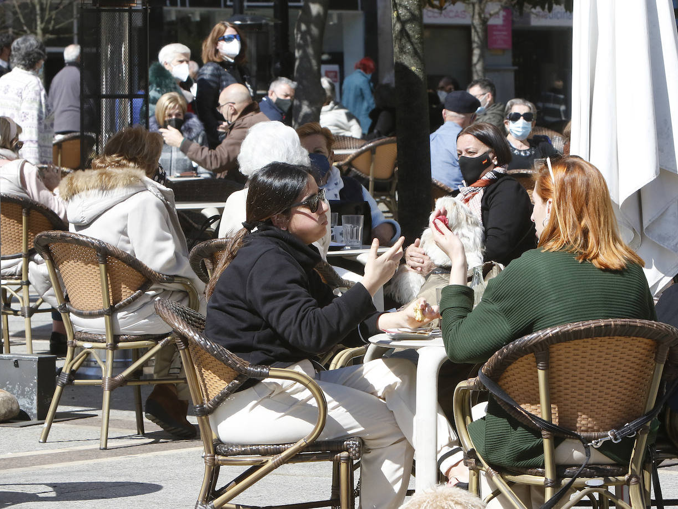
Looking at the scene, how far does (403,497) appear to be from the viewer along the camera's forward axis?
22.4 ft

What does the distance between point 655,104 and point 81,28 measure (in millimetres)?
8026

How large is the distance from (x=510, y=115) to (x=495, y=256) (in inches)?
302

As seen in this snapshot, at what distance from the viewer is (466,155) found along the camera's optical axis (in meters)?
11.2

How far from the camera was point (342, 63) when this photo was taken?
157 feet

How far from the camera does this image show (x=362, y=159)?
21.3m

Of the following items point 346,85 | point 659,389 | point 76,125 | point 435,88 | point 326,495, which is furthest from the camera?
point 435,88

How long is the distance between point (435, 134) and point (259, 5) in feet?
93.4

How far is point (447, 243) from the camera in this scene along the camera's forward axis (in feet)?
22.5

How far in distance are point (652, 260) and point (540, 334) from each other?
12.4 ft

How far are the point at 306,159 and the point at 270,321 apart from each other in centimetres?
477

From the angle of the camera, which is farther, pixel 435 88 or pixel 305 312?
pixel 435 88

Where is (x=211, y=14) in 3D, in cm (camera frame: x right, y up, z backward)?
(-284, 535, -4557)

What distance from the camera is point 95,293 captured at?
10.2 meters

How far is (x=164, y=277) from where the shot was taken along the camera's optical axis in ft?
34.0

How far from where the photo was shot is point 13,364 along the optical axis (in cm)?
1118

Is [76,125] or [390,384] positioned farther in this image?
[76,125]

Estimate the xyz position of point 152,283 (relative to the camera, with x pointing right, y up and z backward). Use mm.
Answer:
(-941, -145, -10321)

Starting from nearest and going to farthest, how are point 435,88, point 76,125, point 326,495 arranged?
1. point 326,495
2. point 76,125
3. point 435,88

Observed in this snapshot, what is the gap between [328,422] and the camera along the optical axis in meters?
6.61

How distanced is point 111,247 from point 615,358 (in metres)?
4.67

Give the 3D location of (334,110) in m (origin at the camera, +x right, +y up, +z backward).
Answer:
(-0.06, 1.86, -26.45)

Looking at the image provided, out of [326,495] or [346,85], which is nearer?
[326,495]
